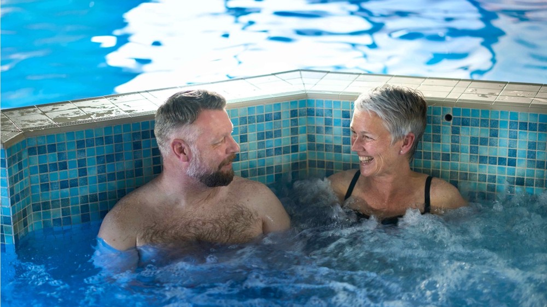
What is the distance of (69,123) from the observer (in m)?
3.62

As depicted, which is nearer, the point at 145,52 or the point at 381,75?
the point at 381,75

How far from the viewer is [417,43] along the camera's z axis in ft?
24.9

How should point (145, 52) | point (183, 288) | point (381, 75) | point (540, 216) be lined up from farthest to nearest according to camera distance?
point (145, 52) > point (381, 75) > point (540, 216) > point (183, 288)

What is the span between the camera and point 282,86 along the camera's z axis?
173 inches

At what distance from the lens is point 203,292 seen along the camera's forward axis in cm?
318

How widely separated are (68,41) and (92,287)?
16.7ft

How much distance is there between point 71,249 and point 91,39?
4.70m

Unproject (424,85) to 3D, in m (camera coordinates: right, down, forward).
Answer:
(0.94, -0.42, 4.28)

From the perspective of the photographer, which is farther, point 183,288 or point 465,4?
point 465,4

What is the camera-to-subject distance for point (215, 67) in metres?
6.83

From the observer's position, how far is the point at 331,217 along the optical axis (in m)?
3.88

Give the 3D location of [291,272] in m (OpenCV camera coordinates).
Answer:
(0.09, 0.58, 3.35)

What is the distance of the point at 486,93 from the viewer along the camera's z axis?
13.3 ft

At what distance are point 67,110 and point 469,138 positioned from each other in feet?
7.53

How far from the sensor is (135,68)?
7027 mm

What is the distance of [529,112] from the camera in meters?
3.81

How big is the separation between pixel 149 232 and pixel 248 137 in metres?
0.96

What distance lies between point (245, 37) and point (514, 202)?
455cm

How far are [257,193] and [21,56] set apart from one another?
4.70 m

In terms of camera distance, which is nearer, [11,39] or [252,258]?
[252,258]

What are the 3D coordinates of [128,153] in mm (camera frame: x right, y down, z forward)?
(-796, 1, 3775)

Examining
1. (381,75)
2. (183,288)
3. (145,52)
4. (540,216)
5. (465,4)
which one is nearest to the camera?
(183,288)
